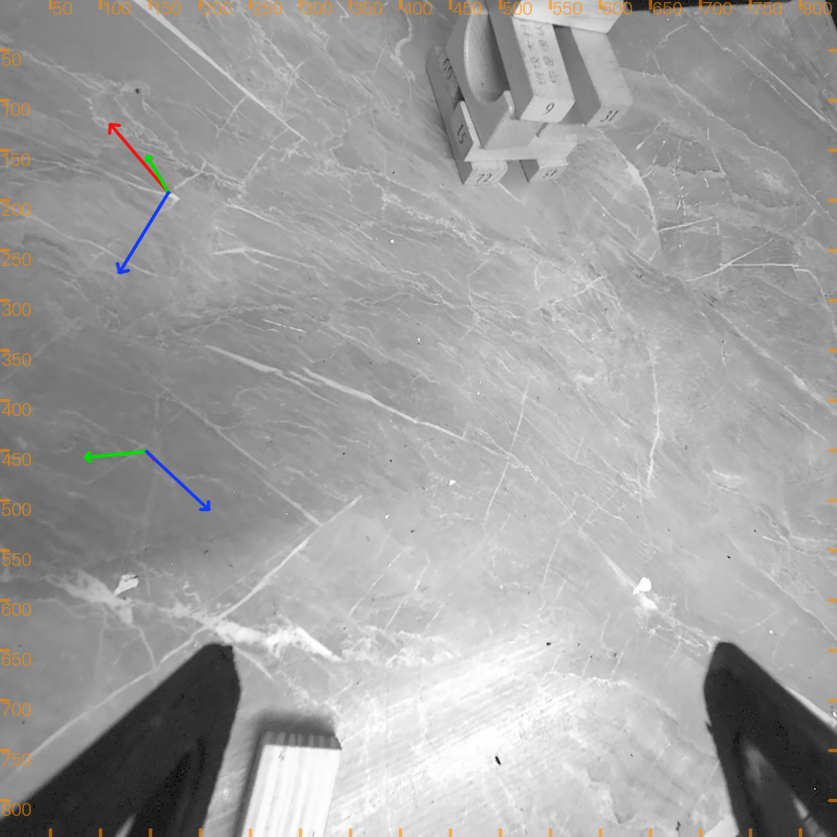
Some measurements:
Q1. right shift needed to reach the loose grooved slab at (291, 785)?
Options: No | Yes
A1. No

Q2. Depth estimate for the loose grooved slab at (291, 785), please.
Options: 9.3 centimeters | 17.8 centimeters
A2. 17.8 centimeters

